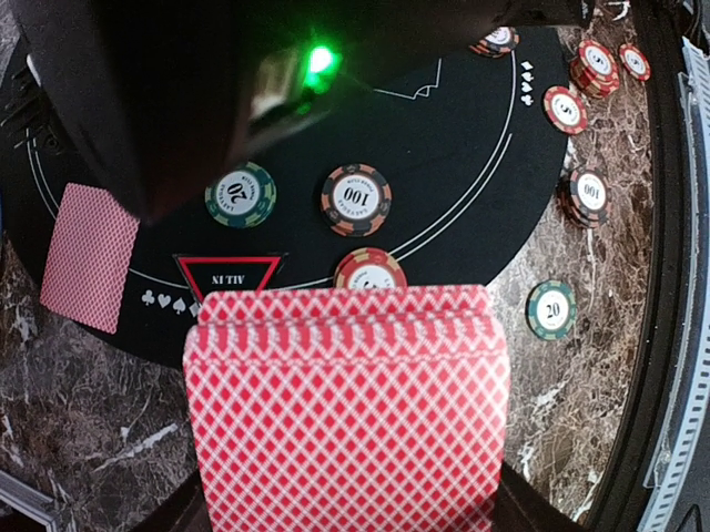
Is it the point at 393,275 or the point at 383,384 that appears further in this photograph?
the point at 393,275

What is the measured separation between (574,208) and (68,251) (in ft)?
1.134

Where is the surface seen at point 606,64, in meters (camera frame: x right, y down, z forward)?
(0.210, -0.163, 0.225)

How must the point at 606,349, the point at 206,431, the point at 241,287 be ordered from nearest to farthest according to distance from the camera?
the point at 206,431 → the point at 241,287 → the point at 606,349

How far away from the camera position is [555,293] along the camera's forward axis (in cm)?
22.7

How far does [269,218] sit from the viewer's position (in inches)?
8.71

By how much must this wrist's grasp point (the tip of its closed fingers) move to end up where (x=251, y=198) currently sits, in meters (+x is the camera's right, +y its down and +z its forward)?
(-0.056, -0.093, 0.119)

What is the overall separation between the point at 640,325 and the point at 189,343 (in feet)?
1.016

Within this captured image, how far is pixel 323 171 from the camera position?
22.5 centimetres

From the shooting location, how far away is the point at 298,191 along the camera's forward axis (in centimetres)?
22.3

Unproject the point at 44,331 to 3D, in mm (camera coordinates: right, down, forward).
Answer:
(-214, 46, 210)

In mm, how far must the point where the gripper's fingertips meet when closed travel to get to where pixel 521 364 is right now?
175

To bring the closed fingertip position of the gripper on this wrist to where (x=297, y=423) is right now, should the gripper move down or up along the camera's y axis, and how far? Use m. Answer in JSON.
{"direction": "up", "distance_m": 0.025}

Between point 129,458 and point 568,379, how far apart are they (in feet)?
1.011

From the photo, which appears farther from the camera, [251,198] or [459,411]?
[251,198]

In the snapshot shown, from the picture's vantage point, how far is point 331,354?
67mm

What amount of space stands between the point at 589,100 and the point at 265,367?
12.42 inches

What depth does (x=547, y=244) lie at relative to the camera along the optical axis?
0.232 m

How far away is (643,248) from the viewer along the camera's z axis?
0.237 meters

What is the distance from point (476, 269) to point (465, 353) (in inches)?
6.68

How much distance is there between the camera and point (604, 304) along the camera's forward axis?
0.232 meters

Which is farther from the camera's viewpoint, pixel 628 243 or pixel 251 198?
pixel 628 243

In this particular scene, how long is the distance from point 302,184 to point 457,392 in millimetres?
179

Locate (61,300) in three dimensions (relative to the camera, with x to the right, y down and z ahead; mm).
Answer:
(-194, 23, 210)

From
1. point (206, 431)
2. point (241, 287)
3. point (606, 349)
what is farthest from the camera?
point (606, 349)

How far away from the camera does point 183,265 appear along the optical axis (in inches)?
8.16

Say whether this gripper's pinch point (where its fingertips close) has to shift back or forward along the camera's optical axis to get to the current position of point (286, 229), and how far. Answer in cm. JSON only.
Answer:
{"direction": "forward", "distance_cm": 12.9}
